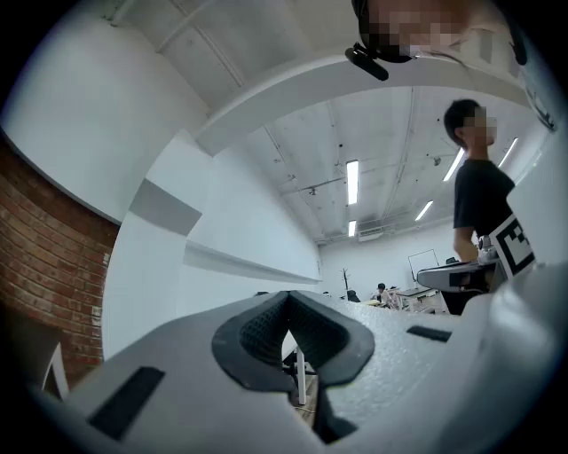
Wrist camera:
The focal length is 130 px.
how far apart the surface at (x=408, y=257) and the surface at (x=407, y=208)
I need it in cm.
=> 196.6 cm
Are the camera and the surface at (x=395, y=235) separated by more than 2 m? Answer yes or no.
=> Yes
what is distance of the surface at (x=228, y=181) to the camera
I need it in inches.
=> 54.1 in
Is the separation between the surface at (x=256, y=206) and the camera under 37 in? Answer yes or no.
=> No
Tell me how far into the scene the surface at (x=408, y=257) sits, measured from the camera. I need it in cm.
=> 422.4 cm
